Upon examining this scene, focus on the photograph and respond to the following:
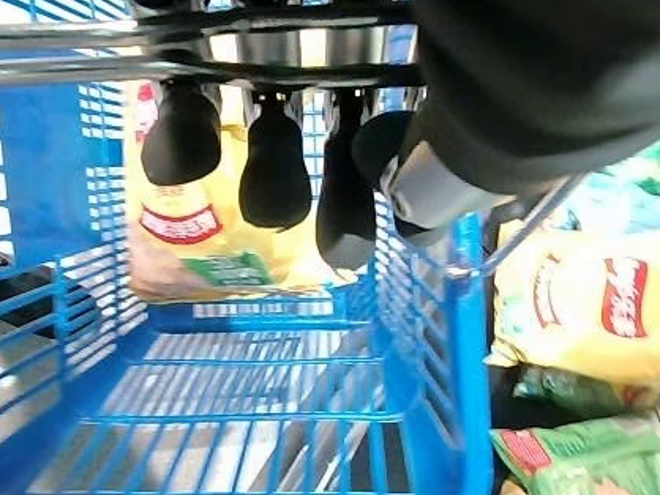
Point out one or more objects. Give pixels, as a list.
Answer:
- blue basket (13,446)

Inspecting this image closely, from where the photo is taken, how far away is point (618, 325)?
0.51 metres

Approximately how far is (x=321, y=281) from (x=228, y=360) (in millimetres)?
107

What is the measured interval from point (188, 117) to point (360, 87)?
1.63 inches

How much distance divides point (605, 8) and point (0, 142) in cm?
28.5

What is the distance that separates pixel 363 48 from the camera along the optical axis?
10.7 cm

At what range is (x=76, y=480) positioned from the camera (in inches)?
10.29

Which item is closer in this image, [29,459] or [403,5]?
[403,5]

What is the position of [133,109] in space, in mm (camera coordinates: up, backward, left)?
(103, -351, 146)

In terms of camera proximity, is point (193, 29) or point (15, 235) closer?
point (193, 29)

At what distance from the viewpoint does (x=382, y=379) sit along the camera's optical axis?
363 mm

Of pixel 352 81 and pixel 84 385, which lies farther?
pixel 84 385

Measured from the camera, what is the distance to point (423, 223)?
0.11 meters

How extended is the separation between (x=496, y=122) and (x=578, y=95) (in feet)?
0.04

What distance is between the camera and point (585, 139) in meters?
0.07

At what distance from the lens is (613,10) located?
0.165 feet

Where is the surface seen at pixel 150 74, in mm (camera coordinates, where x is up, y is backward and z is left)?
(40, -108, 41)

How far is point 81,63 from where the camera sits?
0.11 m
